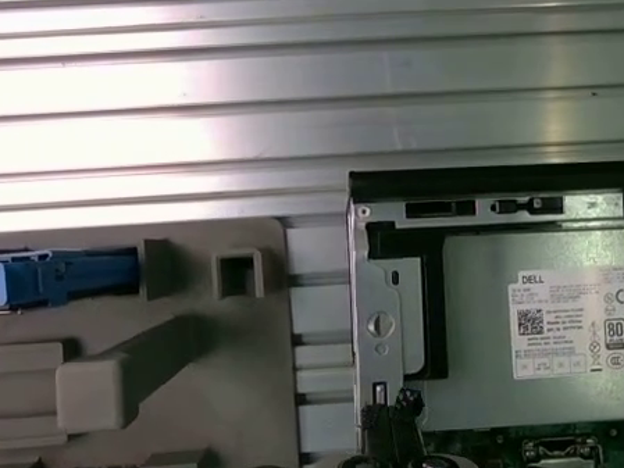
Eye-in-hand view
Depth estimate for the spot at pixel column 510, row 131, please. I need it in millimetres. Reply in plain English.
Approximately 366 mm.
What is the distance between the camera and the spot at pixel column 427, row 381, in millimetres? Reply in plain English.
Depth: 212 mm.
How far off is the spot at pixel column 195, row 29 from the spot at pixel column 585, row 2, in millimetres? Reply in plain English.
Roughly 272 mm.
nearer the camera? the spot at pixel column 75, row 258 or the spot at pixel column 334, row 277
Reply in plain English.
The nearer one is the spot at pixel column 75, row 258.
What distance is there between the spot at pixel column 75, row 258 and the spot at pixel column 334, row 277, in millimetres? Reply in plain English.
About 165 mm, straight-line.
How much distance separates the camera from the spot at pixel column 585, row 2, in millimetres? Reply in plain English.
I'd estimate 362 mm.
the camera and the spot at pixel column 195, row 29 less than 200 mm apart? True or false?
False
What's the spatial distance between the spot at pixel column 530, row 424 and the spot at pixel column 427, row 381, in millimetres? Reply in plain English.
Estimated: 44 mm.
